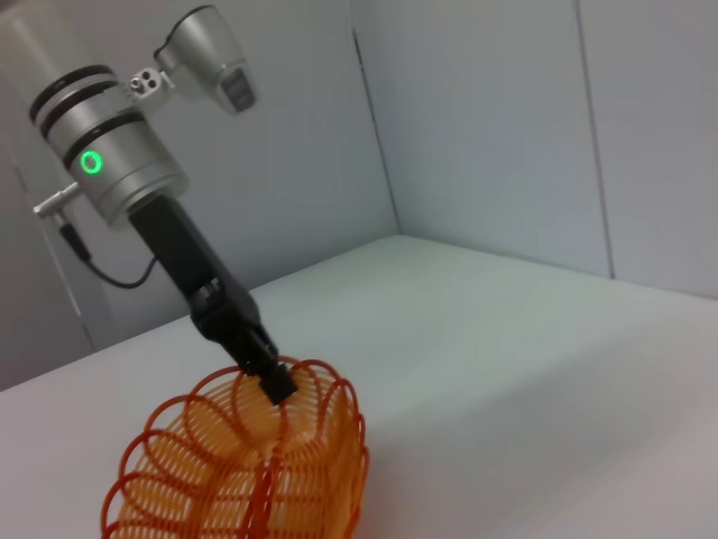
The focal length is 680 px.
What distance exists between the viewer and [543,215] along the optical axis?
66.9 cm

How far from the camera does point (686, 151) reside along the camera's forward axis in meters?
0.501

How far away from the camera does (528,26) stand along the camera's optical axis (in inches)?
23.27

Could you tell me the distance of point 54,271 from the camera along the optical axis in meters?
1.118

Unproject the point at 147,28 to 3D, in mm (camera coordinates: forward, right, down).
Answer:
(779, -248, -275)

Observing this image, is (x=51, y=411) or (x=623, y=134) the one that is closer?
(x=623, y=134)

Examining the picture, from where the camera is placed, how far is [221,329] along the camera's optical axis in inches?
14.22

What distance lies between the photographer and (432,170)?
0.821 m

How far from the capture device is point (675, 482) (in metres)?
0.355

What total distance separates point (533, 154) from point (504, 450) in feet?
1.082

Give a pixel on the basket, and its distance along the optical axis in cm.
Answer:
[241,466], 43.2 cm

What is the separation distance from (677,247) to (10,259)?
976mm

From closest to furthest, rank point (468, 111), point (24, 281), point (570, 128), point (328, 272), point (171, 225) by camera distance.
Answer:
point (171, 225), point (570, 128), point (468, 111), point (328, 272), point (24, 281)

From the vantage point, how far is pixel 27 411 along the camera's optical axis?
26.64 inches

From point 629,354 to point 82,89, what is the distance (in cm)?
39.0

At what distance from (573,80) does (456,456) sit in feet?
1.085

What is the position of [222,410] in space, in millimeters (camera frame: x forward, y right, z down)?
(431, -91, 88)
